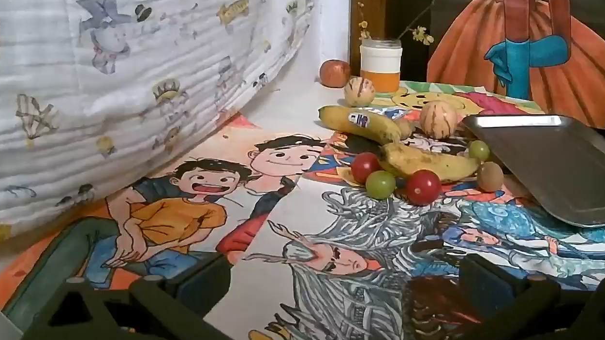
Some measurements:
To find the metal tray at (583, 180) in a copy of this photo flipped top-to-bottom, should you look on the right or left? right
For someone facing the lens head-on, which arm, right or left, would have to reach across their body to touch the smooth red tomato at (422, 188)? right
